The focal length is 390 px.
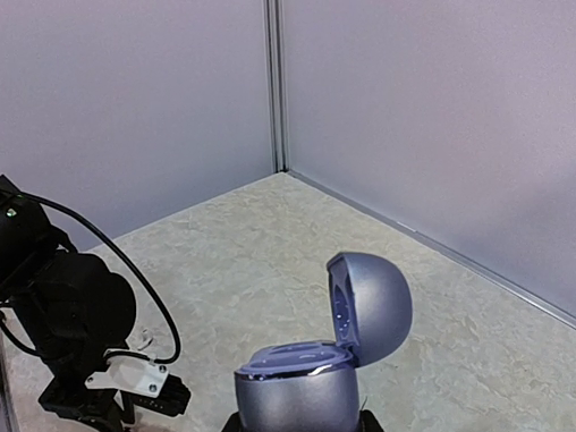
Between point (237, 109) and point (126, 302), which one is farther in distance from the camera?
point (237, 109)

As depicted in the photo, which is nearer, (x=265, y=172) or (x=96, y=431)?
(x=96, y=431)

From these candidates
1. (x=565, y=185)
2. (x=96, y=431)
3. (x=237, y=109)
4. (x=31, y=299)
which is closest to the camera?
(x=31, y=299)

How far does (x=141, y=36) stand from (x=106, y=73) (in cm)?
9.8

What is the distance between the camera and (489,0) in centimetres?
44.4

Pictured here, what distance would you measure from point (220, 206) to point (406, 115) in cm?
42.6

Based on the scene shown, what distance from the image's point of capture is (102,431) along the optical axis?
13.28 inches

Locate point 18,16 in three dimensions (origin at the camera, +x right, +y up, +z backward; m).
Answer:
(-0.466, 0.349, -0.497)

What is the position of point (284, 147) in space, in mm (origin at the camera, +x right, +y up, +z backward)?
(-10, 173, -974)

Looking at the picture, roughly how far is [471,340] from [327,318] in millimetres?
207

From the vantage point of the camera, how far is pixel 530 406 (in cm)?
36.8

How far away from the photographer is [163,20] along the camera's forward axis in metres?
0.675

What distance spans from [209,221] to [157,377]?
48.0 centimetres

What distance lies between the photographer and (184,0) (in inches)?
26.83

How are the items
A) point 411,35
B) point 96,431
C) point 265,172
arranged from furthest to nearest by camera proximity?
point 265,172 > point 411,35 > point 96,431

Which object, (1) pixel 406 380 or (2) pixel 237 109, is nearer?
(1) pixel 406 380

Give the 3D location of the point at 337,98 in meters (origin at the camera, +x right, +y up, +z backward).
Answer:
(0.100, 0.242, -0.767)

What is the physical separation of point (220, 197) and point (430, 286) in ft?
1.614

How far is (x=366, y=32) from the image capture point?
2.109ft

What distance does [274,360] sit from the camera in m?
0.080

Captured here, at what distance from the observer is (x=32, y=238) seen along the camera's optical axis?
27.6 centimetres

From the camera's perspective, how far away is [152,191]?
2.674 ft

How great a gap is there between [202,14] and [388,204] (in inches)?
21.66
